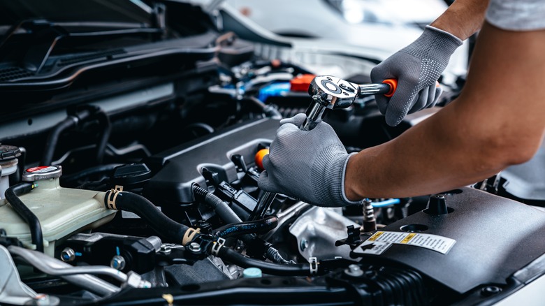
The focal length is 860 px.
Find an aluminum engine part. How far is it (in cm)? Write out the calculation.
Pixel: (321, 233)
Edges: (289, 228), (346, 236)
Size in the image = sqrt((346 - 289)**2 + (236 - 228)**2) = 58 px
True size ~ 10.3 cm
Distance = focal length * true size / size in the image = 860 * 10.3 / 58 = 152.7 cm
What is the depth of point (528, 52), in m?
1.05
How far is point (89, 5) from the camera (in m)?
2.00
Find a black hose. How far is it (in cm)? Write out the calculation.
Pixel: (236, 219)
Edges: (193, 186), (293, 263)
Size in the image = sqrt((293 - 193)**2 + (263 - 186)**2) = 126 px
True size ~ 20.0 cm
Distance = focal length * true size / size in the image = 860 * 20.0 / 126 = 136.5 cm
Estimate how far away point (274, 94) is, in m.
1.93
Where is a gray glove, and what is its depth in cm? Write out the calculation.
Pixel: (306, 164)
Edges: (276, 137), (356, 203)
Size in the image = sqrt((356 - 276)**2 + (203 - 137)**2) = 104 px
True size ~ 15.5 cm
Distance = focal length * true size / size in the image = 860 * 15.5 / 104 = 128.2 cm
